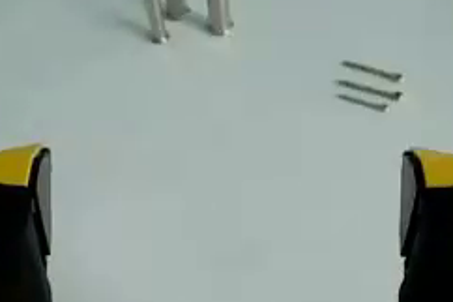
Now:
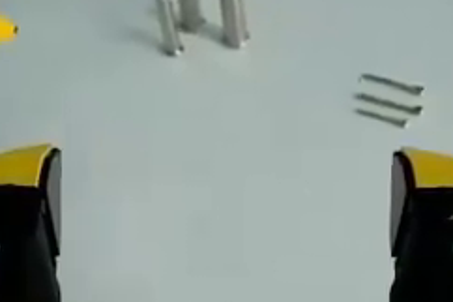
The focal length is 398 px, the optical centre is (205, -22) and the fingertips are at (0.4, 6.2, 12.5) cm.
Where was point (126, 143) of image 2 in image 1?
[115, 131]
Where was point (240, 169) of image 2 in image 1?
[228, 153]
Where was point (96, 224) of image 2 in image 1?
[87, 218]
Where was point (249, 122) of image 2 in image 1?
[236, 108]
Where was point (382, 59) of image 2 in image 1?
[362, 48]
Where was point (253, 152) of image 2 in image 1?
[240, 137]
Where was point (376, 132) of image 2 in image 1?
[359, 118]
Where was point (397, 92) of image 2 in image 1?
[377, 79]
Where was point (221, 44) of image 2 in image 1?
[206, 32]
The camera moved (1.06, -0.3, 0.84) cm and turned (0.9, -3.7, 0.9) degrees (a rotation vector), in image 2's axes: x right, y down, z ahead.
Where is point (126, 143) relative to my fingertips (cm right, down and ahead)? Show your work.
Same point in image 1: (115, 131)
Lens distortion: large, but it mostly cancels out here
Corrected for the turn = (115, 131) rotated by (-0.9, 3.7, -0.9) degrees = (144, 137)
Parallax in x = 144 - 126 = 18 px
Pixels from centre = 144 - 205 = -61 px
Depth = (focal length * move right - pixels from centre * move ahead) / parallax = (398 * 1.06 - (-61) * 0.84) / 18 = (421.88 - (-51.24)) / 18 = 473.12 / 18 = 26.3 cm
Right of the camera ~ -5.7 cm
Down from the camera ~ 11.8 cm
Offset = (right, down, depth) - fingertips = (-5.7, 11.8, 26.3) - (0.4, 6.2, 12.5) = (-6.1, 5.6, 13.8) cm
Between the fingers? no
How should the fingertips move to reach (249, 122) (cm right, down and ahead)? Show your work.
Same point in image 1: (236, 108)
Lens distortion: too large to triangulate
Estimated depth ~ 27.5 cm
Right of the camera ~ 3.2 cm
Down from the camera ~ 10.5 cm
Offset = (right, down, depth) - fingertips = (3.2, 10.5, 27.5) - (0.4, 6.2, 12.5) = (2.8, 4.3, 15.0) cm
Between the fingers? no
